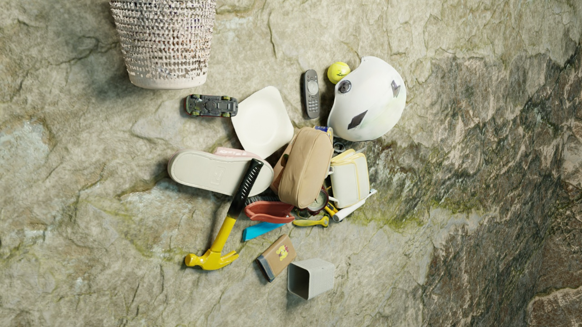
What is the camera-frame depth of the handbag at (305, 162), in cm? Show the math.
Edges: (329, 128), (302, 208)
Physical size parallel to the image plane ≈ 22.0 cm
Apparent size = sqrt((329 - 302)^2 + (208 - 128)^2) = 84 px
Focal length ≈ 420 px
Depth = focal length * physical size / apparent size = 420 * 22.0 / 84 = 110.0 cm
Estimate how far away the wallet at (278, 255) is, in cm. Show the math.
Edges: (262, 271), (292, 244)
Physical size parallel to the image plane ≈ 11.3 cm
Apparent size = sqrt((292 - 262)^2 + (271 - 244)^2) = 40 px
Depth = focal length * physical size / apparent size = 420 * 11.3 / 40 = 118.7 cm
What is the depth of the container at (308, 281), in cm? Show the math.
Edges: (287, 277), (334, 277)
Physical size parallel to the image plane ≈ 13.6 cm
Apparent size = 334 - 287 = 47 px
Depth = focal length * physical size / apparent size = 420 * 13.6 / 47 = 121.5 cm
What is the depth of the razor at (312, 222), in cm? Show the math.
Edges: (292, 221), (328, 221)
Physical size parallel to the image plane ≈ 10.6 cm
Apparent size = 328 - 292 = 36 px
Depth = focal length * physical size / apparent size = 420 * 10.6 / 36 = 123.7 cm
